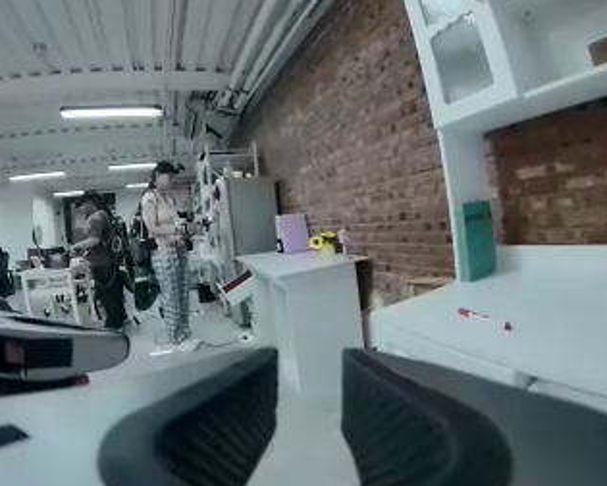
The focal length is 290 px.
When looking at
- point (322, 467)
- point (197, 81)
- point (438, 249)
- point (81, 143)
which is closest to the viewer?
point (322, 467)

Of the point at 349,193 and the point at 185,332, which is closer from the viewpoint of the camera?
the point at 349,193

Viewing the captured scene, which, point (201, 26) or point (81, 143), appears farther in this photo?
point (81, 143)

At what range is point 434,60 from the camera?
0.776m

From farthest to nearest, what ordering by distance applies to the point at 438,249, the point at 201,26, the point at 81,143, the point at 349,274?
1. the point at 81,143
2. the point at 201,26
3. the point at 349,274
4. the point at 438,249

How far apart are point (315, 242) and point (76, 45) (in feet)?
9.453

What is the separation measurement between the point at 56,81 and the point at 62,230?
265.2 centimetres

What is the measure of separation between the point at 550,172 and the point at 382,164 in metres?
0.888

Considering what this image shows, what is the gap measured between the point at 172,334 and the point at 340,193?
1863mm

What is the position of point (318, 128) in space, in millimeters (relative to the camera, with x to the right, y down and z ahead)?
(117, -870, 2096)

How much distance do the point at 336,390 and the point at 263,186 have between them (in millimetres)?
1943

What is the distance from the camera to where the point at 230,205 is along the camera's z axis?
8.847 ft

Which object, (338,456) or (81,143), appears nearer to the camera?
(338,456)

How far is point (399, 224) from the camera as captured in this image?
152.2 centimetres

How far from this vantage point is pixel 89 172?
154.24 inches

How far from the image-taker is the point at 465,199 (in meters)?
0.890

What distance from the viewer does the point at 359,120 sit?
165.8 centimetres

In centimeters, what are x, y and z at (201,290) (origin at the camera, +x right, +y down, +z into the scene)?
(-137.3, 65.4, 384.3)

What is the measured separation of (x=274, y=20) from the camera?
194.5 cm

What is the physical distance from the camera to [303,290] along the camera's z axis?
162.0 cm

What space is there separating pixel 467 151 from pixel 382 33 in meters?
0.941

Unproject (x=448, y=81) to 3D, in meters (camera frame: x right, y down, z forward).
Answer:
(0.452, -0.490, 0.758)

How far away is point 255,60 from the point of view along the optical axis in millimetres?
2451
